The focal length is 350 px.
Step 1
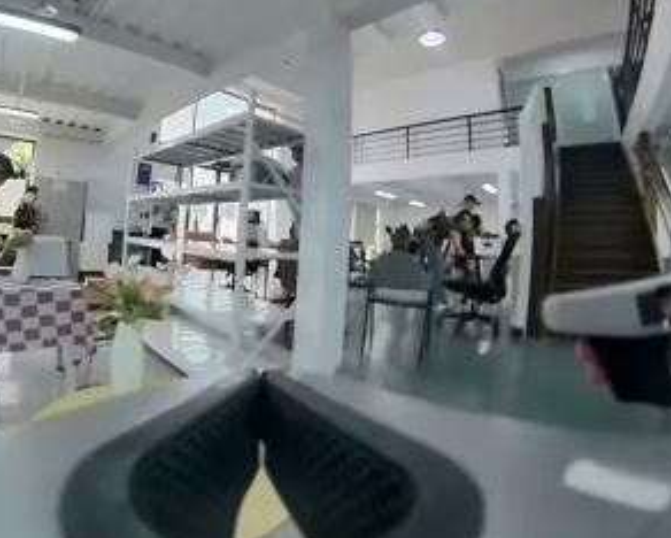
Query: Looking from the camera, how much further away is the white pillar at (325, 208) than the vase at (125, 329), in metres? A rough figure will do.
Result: 1.4 m
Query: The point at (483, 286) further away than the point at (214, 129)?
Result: yes
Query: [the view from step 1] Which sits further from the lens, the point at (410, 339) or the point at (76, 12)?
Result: the point at (410, 339)
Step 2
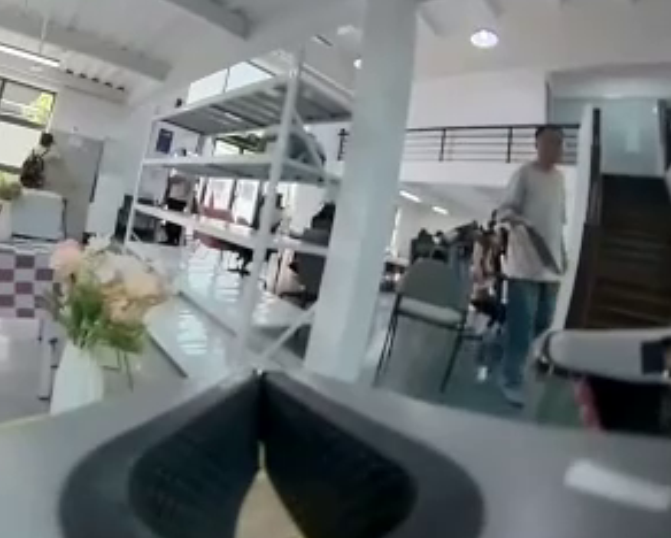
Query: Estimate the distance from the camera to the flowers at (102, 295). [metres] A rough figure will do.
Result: 0.4 m
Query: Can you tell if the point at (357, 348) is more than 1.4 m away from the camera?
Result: yes
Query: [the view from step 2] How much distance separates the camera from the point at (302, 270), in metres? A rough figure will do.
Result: 2.5 m
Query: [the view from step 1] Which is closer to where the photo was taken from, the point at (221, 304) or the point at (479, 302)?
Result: the point at (221, 304)
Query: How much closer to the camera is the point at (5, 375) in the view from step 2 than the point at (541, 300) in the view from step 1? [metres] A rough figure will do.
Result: 1.9 m
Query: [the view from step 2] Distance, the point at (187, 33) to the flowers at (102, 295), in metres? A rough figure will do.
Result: 3.7 m
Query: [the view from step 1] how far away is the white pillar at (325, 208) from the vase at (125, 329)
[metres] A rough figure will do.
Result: 1.6 m
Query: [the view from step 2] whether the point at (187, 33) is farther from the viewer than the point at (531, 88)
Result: no
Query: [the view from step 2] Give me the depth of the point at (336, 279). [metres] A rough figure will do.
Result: 1.9 m
